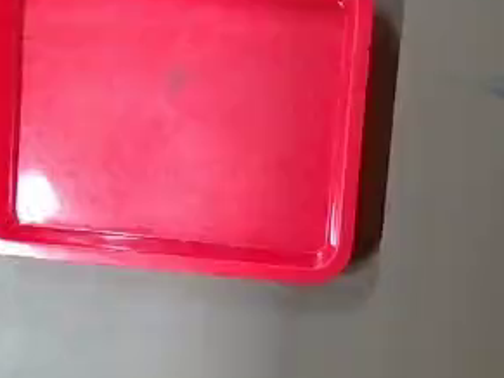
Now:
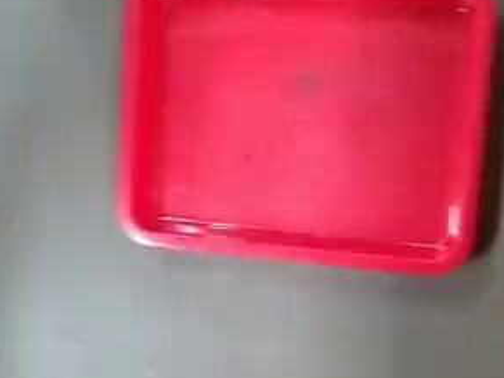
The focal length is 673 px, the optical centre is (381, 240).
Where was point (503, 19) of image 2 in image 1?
[382, 15]
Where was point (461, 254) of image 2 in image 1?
[343, 260]
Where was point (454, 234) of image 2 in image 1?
[335, 241]
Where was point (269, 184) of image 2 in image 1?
[138, 187]
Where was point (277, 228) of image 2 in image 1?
[148, 234]
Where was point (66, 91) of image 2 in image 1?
out of view
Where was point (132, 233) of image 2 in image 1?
out of view
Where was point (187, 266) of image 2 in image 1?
[48, 276]
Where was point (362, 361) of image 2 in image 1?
[242, 374]
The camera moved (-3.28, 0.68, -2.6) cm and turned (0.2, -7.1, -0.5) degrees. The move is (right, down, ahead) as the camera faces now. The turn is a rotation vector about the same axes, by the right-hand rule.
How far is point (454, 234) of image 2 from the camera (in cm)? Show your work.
In image 1: (335, 241)
Lens distortion: small
Corrected for the turn = (335, 241) rotated by (-0.2, 7.1, 0.5) degrees = (418, 243)
Disparity in x = 418 - 454 = -36 px
Pixels from centre = 418 - 381 = 37 px
Depth = (focal length × move right - pixels from centre × move ahead) / disparity = (673 × (-3.28) - 37 × (-2.6)) / (-36) = (-2207.44 - (-96.2)) / (-36) = -2111.24 / (-36) = 58.6 cm
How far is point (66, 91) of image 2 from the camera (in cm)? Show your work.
In image 1: out of view, so can't triangulate
Depth ≈ 65.6 cm
